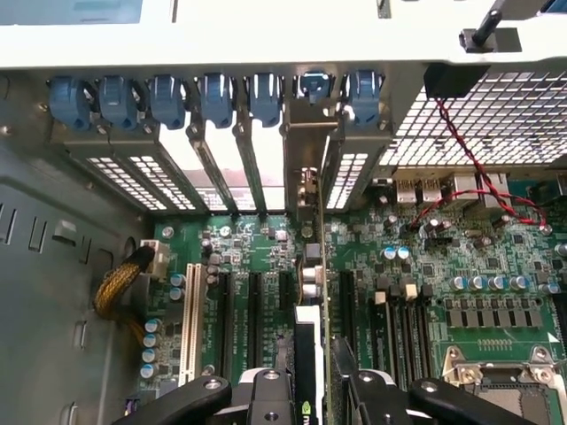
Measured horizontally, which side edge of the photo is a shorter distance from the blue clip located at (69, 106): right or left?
left
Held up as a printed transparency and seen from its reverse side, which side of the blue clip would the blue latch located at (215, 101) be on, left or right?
left
